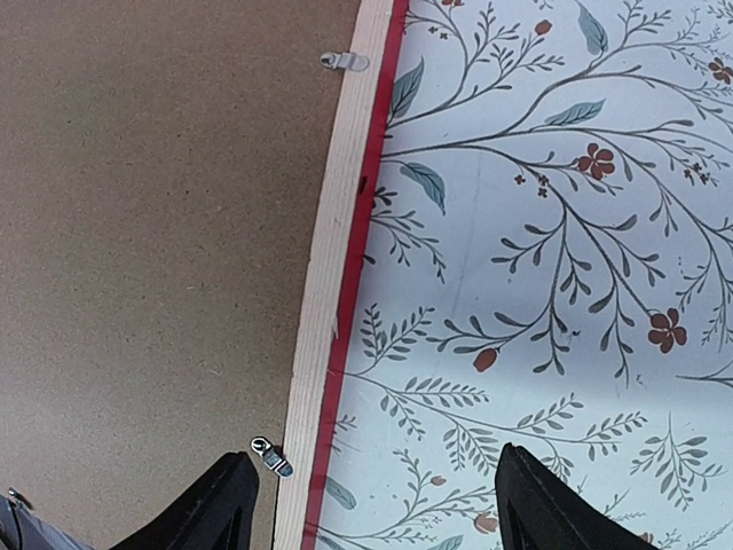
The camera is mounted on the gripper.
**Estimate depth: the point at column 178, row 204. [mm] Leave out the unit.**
158

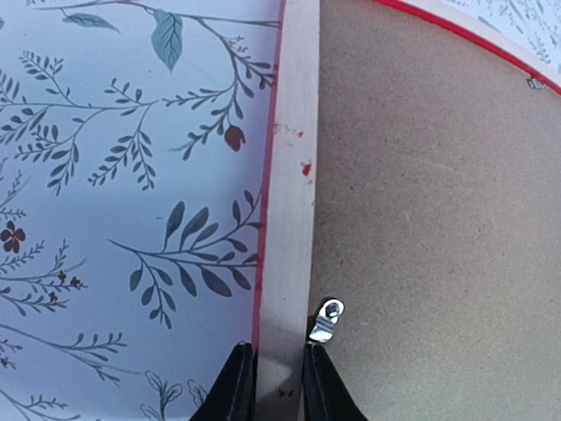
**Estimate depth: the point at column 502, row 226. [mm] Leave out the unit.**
125

